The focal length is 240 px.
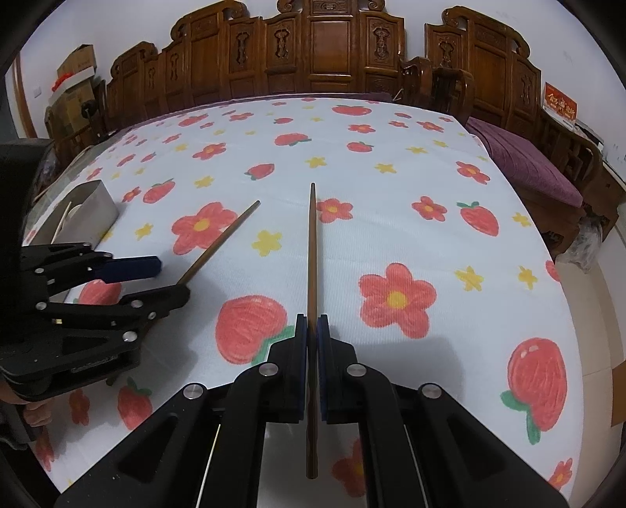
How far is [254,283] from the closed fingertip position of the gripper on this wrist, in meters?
0.06

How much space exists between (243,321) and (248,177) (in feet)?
0.57

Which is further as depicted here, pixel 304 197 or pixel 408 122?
pixel 408 122

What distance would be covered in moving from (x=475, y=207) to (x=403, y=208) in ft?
0.30

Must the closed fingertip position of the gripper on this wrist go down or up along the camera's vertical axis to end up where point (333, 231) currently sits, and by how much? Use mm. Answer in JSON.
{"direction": "up", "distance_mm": 63}

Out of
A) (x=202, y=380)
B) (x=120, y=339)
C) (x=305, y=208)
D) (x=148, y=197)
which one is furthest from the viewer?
(x=148, y=197)

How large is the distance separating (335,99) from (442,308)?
1.753 ft

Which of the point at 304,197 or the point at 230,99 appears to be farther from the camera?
the point at 230,99

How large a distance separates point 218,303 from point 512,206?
33.6 centimetres

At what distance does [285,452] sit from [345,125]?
42.2cm

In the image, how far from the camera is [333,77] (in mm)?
893

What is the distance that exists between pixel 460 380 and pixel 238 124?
19.42 inches

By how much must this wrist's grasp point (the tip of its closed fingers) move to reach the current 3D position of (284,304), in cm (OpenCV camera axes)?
(-1.9, -1.0, 2.7)

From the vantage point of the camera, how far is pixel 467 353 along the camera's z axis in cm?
12.5

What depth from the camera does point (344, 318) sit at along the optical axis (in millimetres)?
148

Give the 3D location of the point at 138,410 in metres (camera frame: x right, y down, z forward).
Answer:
(-0.115, 0.098, 0.106)

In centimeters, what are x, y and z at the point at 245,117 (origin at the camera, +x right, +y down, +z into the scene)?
(-13.4, -29.9, 41.4)

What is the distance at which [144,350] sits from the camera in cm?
13.4

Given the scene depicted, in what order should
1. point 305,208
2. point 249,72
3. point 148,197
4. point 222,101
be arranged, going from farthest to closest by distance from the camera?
1. point 222,101
2. point 249,72
3. point 148,197
4. point 305,208

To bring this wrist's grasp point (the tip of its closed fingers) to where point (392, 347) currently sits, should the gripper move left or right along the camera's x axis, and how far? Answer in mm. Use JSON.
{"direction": "right", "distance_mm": 48}

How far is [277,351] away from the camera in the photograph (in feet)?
0.30

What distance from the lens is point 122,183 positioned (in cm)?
30.1

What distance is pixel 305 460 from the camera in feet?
0.31

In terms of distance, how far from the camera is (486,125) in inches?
27.83

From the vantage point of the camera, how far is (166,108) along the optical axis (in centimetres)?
109.5

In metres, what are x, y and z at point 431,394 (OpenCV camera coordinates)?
(0.037, 0.041, 0.060)

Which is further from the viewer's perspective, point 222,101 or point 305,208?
point 222,101
